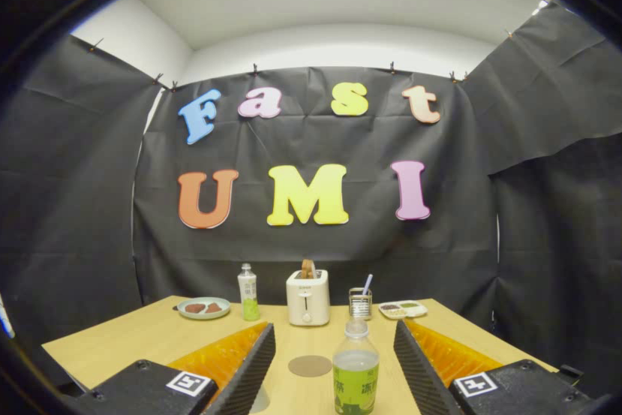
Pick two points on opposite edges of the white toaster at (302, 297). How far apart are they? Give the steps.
Physical size ≈ 12.8 cm
Opposite edges: (286, 298), (328, 297)
Apparent size = √((328 − 286)² + (298 − 297)²) = 42 px
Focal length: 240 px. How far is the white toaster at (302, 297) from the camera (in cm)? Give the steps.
Distance = focal length × physical size / apparent size = 240 × 12.8 / 42 = 73.1 cm
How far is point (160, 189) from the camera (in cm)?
96.1
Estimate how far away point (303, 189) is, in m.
1.03
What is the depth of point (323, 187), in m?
1.03
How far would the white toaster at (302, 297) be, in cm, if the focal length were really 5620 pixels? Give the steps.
Distance = focal length × physical size / apparent size = 5620 × 12.8 / 42 = 1712.8 cm
